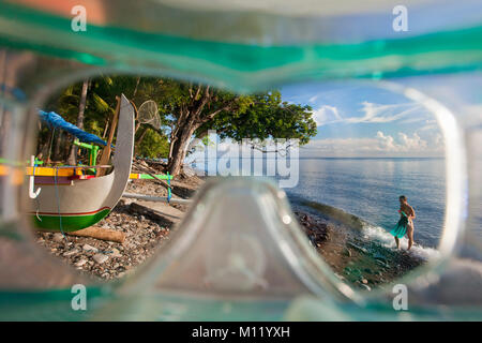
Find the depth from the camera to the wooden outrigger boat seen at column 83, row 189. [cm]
398.4

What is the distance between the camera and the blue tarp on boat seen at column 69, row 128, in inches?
174.5

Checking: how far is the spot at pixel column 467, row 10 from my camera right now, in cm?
150.6

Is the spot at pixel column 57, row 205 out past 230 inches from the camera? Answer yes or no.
No.

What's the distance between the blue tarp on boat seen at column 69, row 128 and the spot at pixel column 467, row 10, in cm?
492.3

